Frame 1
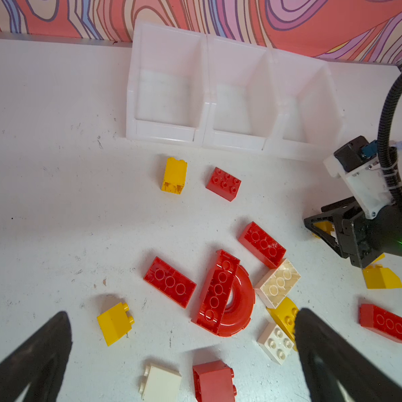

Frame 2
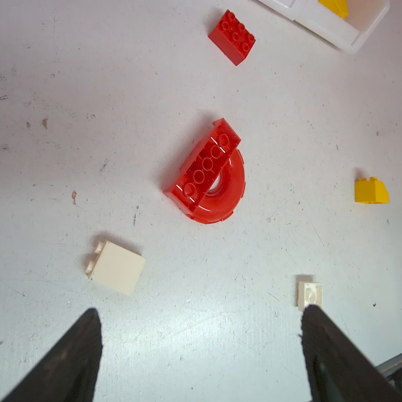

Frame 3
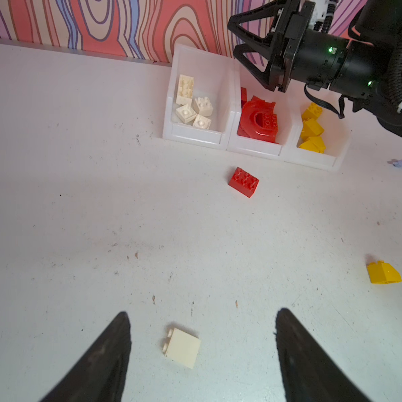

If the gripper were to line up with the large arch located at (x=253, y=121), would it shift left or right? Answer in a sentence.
With respect to the fingers, the large arch located at (x=253, y=121) is located on the right.

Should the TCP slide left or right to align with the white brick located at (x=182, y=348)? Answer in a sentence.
With respect to the fingers, the white brick located at (x=182, y=348) is located on the left.

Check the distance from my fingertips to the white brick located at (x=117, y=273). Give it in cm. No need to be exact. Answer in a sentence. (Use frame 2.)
The white brick located at (x=117, y=273) is located 16cm from the end effector's fingertips.

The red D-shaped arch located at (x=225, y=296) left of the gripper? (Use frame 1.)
no

